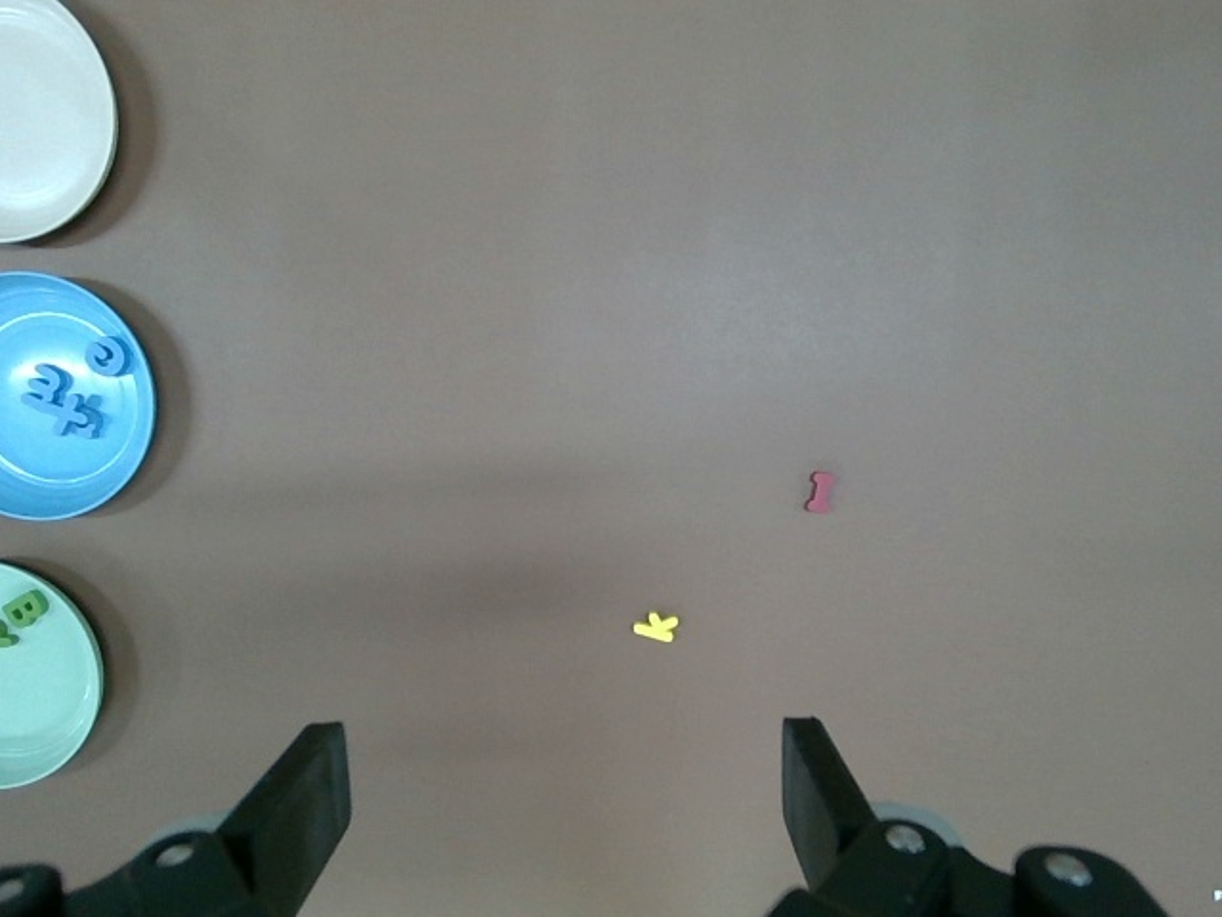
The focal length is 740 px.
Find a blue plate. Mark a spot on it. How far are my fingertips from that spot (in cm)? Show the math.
Where the fingertips would meet: at (566, 730), depth ~ 16.4 cm
Blue plate: at (79, 402), depth ~ 59.9 cm
Forward = object depth - fingertip depth = 59.9 - 16.4 = 43.5 cm
Right of the fingertips ~ -42.8 cm
Down from the fingertips ~ -10.8 cm
Total distance = sqrt(forward**2 + right**2 + down**2) = sqrt(43.5**2 + (-42.8)**2 + (-10.8)**2) = 62.0 cm
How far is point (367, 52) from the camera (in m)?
0.57
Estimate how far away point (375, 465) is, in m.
0.61
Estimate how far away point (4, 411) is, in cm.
60.3
